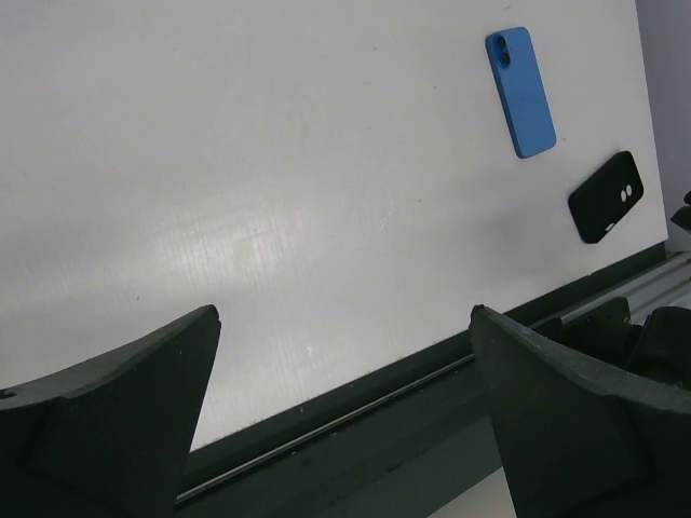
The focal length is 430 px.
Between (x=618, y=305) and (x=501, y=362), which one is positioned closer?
(x=501, y=362)

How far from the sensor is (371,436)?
0.40 meters

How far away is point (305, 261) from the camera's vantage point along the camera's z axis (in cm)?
37.0

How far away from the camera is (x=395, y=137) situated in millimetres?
415

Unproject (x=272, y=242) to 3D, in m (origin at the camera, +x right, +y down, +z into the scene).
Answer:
(-0.064, -0.020, 0.356)

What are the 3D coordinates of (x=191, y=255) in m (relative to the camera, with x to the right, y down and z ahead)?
(-0.121, -0.008, 0.325)

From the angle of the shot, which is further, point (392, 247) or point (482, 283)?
point (482, 283)

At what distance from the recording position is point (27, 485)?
0.06m

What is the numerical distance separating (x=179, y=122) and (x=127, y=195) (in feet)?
0.22

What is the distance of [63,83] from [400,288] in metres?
0.32

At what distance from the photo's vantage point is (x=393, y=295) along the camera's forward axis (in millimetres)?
414

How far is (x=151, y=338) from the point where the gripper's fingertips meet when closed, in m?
0.06

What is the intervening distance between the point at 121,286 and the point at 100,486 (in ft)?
0.83

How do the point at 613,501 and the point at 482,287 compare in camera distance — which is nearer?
the point at 613,501

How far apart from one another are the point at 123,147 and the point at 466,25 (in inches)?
14.78

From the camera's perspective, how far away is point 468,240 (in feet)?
1.51

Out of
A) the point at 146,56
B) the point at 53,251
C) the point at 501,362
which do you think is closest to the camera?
the point at 501,362

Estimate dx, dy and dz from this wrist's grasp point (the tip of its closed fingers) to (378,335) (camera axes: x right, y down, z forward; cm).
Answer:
(3.0, 4.9, 25.7)

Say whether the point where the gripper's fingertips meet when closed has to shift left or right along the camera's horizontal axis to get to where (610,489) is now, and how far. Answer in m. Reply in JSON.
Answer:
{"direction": "right", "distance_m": 0.046}

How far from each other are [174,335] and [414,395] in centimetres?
34.9

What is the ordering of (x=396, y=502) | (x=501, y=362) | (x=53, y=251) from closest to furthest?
(x=501, y=362)
(x=53, y=251)
(x=396, y=502)

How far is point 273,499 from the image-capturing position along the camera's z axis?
354 mm

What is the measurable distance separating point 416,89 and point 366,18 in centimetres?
8.1

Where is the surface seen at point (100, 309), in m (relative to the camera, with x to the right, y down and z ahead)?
(-0.175, 0.031, 0.297)

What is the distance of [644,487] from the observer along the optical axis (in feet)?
0.21

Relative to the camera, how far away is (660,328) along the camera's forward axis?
0.45 meters

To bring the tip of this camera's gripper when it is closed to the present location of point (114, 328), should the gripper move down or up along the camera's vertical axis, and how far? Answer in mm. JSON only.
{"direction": "down", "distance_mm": 28}
